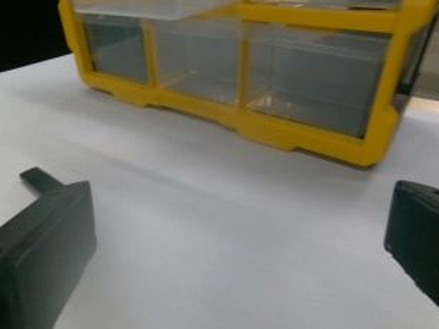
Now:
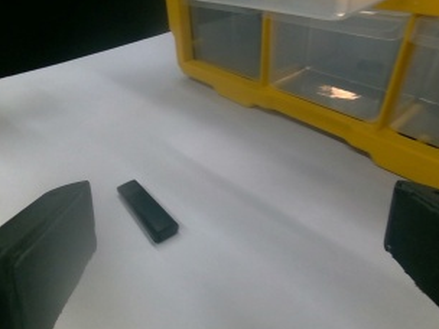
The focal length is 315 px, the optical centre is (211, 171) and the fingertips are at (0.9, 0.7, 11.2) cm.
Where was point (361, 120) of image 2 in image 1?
[226, 104]
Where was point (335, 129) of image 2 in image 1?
[210, 114]
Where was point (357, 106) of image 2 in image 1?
[228, 96]
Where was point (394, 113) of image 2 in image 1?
[249, 95]
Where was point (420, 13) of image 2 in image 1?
[244, 19]
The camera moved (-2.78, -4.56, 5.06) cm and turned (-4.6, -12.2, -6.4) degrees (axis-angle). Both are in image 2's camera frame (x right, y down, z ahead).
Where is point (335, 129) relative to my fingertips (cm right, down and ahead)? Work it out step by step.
In image 1: (210, 114)
Lens distortion: small
Corrected for the turn = (210, 114) rotated by (4.6, 12.2, 6.4) degrees = (287, 90)
Parallax in x = 287 - 335 = -48 px
Pixels from centre = 287 - 211 = 76 px
Depth = (focal length · move right - pixels from centre · move ahead) / parallax = (315 · (-2.78) - 76 · 5.06) / (-48) = (-875.7 - 384.56) / (-48) = -1260.26 / (-48) = 26.3 cm
Right of the camera = (x - centre x) · depth / focal length = (335 - 211) · 26.3 / 315 = 10.4 cm
Down from the camera = (y - centre y) · depth / focal length = (129 - 171) · 26.3 / 315 = -3.5 cm
From the fingertips = (right, down, depth) - fingertips = (10.4, -3.5, 26.3) - (0.9, 0.7, 11.2) = (9.5, -4.2, 15.1) cm
Between the fingers? no
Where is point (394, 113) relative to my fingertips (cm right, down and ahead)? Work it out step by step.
In image 1: (249, 95)
Lens distortion: small
Corrected for the turn = (249, 95) rotated by (4.6, 12.2, 6.4) degrees = (332, 72)
Parallax in x = 332 - 394 = -62 px
Pixels from centre = 332 - 211 = 121 px
Depth = (focal length · move right - pixels from centre · move ahead) / parallax = (315 · (-2.78) - 121 · 5.06) / (-62) = (-875.7 - 612.26) / (-62) = -1487.96 / (-62) = 24.0 cm
Right of the camera ≈ 14.1 cm
Down from the camera ≈ -4.5 cm
From the fingertips = (right, down, depth) - fingertips = (14.1, -4.5, 24.0) - (0.9, 0.7, 11.2) = (13.2, -5.2, 12.8) cm
Between the fingers? no
